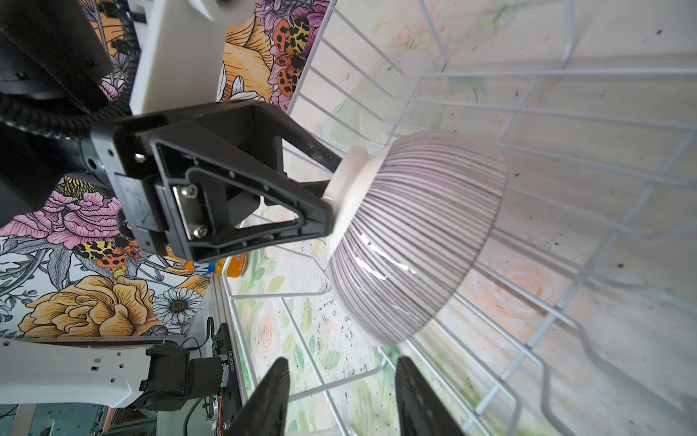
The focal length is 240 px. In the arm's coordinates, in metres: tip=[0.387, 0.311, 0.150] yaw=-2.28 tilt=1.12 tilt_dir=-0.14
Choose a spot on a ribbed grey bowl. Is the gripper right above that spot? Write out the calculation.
Ribbed grey bowl: pixel (405, 255)
Going straight down, the gripper lands at: (474, 355)
Gap right in the picture ≈ 0.032 m, ignoring height (the point only appears left of the landing spot because of the viewpoint)
Gap up in the picture ≈ 0.037 m
Picture right, in the arm's axes = (cos(yaw), sin(yaw)) = (cos(-2.28), sin(-2.28)) = (-0.651, -0.759)
Picture up, in the arm's axes = (-sin(yaw), cos(yaw)) = (0.759, -0.651)
Move = gap right * picture right + gap up * picture up = 0.032 * (-0.651, -0.759) + 0.037 * (0.759, -0.651) = (0.007, -0.048) m
Target = tip + move = (0.387, 0.311) + (0.007, -0.048) = (0.394, 0.263) m
Length of the move = sqrt(0.007^2 + (-0.048)^2) = 0.049 m
Lined up (within 0.02 m)? 0.049 >= 0.02, so no
